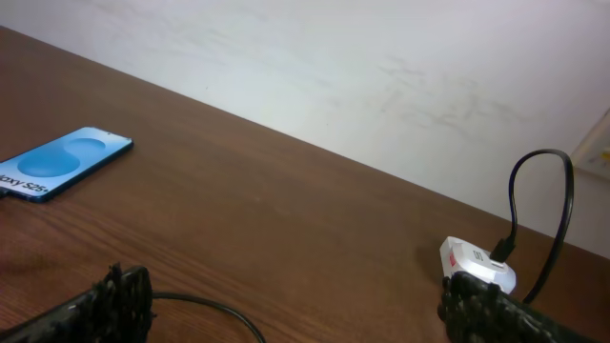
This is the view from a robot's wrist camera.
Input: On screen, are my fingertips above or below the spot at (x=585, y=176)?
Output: below
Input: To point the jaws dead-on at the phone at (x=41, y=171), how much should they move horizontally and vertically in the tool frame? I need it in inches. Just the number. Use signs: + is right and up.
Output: -11.3, -2.8
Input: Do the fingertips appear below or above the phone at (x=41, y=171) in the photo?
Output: below
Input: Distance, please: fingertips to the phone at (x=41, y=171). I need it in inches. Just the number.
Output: 14.8
